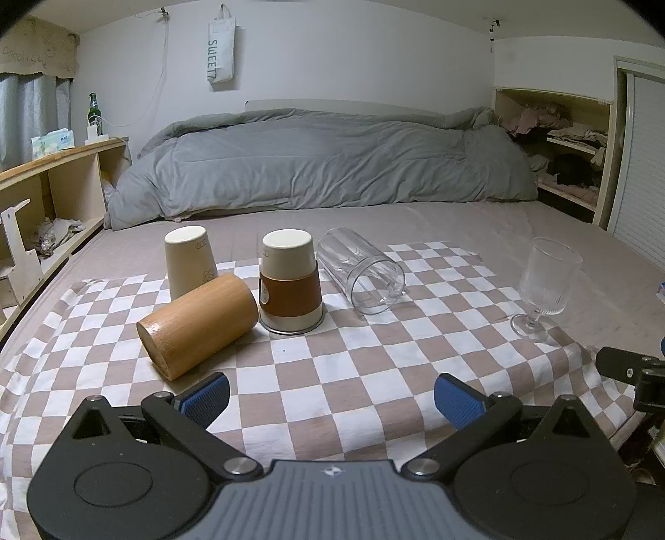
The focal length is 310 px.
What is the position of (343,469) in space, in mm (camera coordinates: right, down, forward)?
(2, 36, 61)

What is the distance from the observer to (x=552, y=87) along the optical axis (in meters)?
0.948

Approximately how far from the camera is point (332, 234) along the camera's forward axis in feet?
1.447

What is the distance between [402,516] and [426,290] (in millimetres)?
415

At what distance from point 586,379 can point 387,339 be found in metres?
0.302

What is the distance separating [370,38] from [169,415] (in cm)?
162.4

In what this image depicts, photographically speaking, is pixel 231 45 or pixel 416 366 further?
pixel 231 45

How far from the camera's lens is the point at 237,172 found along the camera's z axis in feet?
3.030

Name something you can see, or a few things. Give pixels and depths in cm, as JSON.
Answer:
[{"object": "checkered cloth", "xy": [374, 374], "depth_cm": 30.2}, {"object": "wooden cup", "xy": [198, 324], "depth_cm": 28.1}]

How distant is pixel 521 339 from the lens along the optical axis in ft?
1.127

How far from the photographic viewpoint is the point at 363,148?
110.7 centimetres

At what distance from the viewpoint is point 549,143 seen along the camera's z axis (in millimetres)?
1250

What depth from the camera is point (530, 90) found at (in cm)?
108.7

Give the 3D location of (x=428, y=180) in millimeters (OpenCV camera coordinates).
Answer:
(374, -484, 1115)

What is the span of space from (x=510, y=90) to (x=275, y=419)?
1.920 metres

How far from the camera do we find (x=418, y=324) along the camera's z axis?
37.2 cm

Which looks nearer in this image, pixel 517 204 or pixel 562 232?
pixel 562 232
